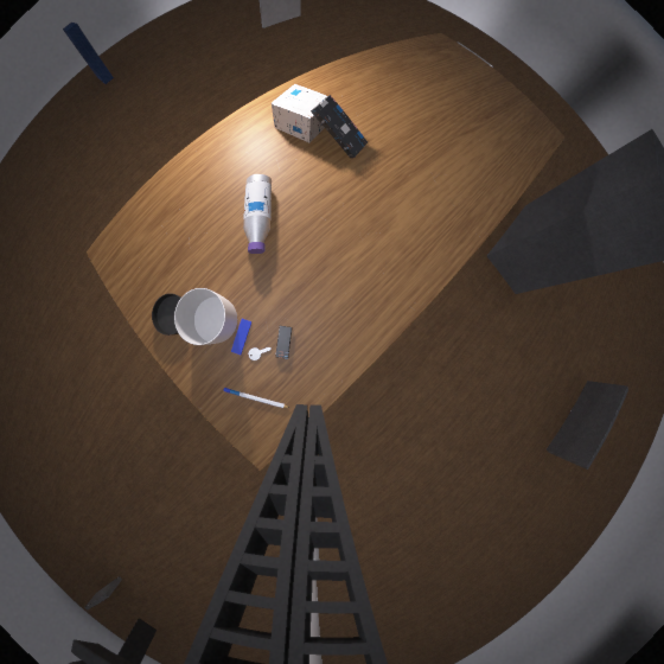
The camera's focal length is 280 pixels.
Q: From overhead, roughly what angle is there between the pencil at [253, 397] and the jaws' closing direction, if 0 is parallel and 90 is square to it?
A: ~14°
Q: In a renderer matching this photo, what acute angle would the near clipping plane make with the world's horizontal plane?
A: ~5°
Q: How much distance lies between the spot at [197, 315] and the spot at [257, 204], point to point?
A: ~9.1 inches
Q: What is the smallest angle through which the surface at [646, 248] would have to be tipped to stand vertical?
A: ~0°
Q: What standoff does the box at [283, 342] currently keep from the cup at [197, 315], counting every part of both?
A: ~3.1 inches
